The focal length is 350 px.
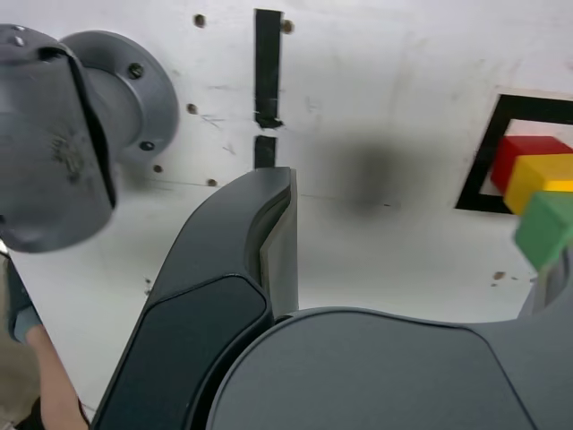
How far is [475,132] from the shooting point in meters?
0.280

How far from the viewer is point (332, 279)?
38.0cm

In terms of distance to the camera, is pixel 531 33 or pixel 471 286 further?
pixel 471 286

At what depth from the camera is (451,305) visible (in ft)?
1.274

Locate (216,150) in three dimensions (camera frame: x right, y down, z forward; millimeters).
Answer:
(-59, -58, 308)

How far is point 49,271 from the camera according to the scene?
407 millimetres

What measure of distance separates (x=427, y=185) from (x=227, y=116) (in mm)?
184

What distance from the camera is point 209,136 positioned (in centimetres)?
30.1

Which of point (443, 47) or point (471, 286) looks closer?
point (443, 47)

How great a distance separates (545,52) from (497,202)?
0.405 ft

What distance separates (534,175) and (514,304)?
211 mm

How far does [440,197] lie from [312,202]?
0.377ft

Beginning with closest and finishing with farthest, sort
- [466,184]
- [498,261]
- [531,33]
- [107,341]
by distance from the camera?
[531,33]
[466,184]
[498,261]
[107,341]

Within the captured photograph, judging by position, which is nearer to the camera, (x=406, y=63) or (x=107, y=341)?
(x=406, y=63)

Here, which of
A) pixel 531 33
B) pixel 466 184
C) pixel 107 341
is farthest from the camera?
pixel 107 341

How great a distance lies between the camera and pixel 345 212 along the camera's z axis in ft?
1.091

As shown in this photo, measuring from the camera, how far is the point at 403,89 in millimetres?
267

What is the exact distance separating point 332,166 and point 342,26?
0.358ft

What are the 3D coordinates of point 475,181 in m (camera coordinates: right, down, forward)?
(0.168, -0.030, 0.304)

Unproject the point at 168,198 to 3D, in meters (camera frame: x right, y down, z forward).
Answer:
(-0.112, -0.017, 0.339)

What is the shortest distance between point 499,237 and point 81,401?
0.662 metres

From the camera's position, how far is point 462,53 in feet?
0.818

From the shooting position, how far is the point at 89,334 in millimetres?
467
